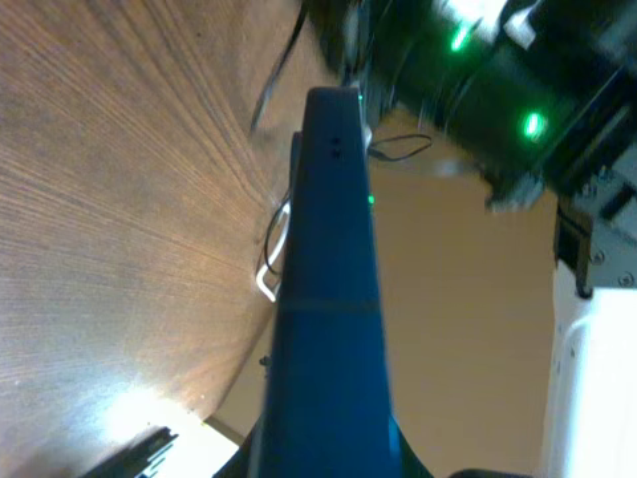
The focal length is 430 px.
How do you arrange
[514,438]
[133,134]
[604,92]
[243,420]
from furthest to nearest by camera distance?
[243,420], [133,134], [604,92], [514,438]

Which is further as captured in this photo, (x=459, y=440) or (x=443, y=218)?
(x=443, y=218)

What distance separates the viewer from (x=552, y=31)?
7.95 inches

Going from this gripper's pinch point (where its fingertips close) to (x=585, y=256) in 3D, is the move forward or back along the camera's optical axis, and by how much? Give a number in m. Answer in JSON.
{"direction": "forward", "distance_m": 0.115}

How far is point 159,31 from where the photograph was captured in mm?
213

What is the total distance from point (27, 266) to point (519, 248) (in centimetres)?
93.4

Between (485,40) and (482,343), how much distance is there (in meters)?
0.792

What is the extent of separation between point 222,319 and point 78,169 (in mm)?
394

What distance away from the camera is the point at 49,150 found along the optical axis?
0.619ft

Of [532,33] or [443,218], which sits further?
[443,218]

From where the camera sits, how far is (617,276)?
206 millimetres

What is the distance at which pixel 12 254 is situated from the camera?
7.83 inches

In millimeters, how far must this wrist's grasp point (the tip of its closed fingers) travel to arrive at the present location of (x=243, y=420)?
901

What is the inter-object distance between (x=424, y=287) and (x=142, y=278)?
2.334 feet

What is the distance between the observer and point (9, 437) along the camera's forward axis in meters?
0.268

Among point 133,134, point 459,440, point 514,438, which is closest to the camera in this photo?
point 514,438

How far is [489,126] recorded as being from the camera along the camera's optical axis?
21.8 centimetres

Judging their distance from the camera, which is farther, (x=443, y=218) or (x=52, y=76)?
(x=443, y=218)

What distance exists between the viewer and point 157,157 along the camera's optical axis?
0.862 ft

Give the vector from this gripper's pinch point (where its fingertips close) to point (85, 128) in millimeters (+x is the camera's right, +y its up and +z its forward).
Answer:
(-109, 85, 105)

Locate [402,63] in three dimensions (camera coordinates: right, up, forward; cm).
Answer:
(4.6, 9.5, 23.0)

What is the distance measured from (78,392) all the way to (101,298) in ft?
0.286

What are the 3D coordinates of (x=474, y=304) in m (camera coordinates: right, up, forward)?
(0.335, -0.141, 0.910)

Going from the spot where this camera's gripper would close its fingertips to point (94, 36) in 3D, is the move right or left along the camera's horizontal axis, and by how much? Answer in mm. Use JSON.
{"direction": "left", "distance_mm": 95}

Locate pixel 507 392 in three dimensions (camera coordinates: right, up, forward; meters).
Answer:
(0.385, -0.312, 0.856)

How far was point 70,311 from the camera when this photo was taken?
0.260 m

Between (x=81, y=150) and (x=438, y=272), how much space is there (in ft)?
2.722
